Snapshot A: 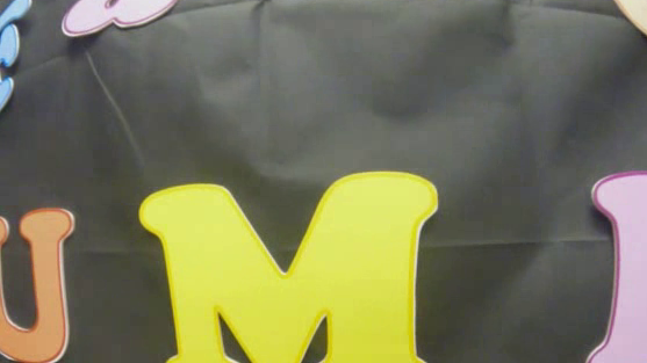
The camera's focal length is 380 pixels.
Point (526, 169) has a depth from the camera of 40 cm.
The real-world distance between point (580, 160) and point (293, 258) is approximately 38 cm.
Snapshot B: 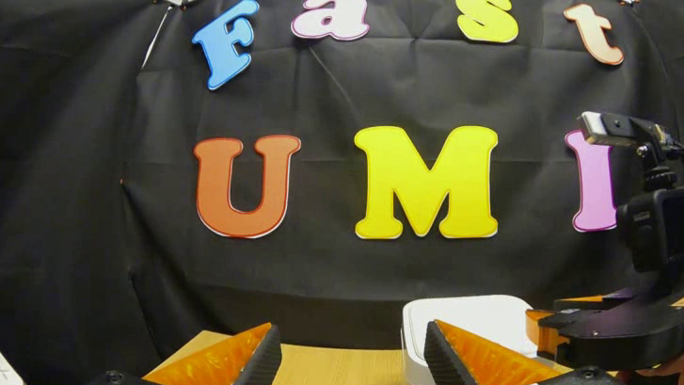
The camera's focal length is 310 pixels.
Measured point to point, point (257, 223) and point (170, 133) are 41 cm apart.
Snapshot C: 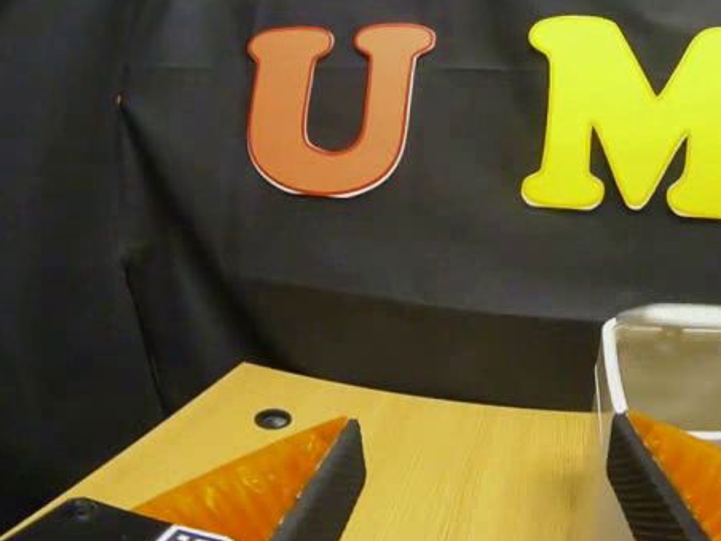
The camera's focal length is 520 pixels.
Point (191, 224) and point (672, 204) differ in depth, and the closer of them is point (672, 204).
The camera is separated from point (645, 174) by 53 cm.
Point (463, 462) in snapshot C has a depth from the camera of 56 cm.
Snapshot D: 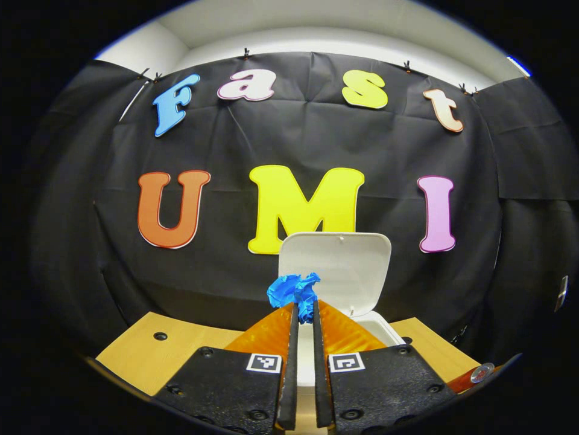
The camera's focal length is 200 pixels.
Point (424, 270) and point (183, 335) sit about 91 cm from each other.
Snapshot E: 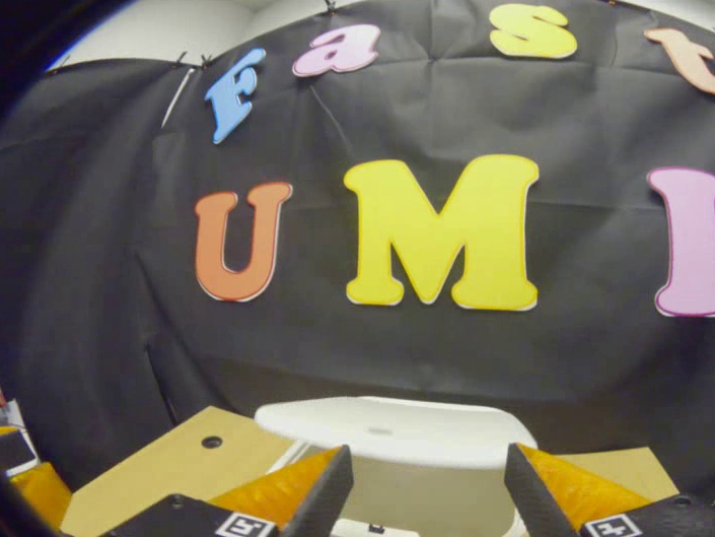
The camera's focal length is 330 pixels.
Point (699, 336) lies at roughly 31 cm from the camera.
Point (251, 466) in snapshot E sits 52 cm from the camera.
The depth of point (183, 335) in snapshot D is 48 cm.
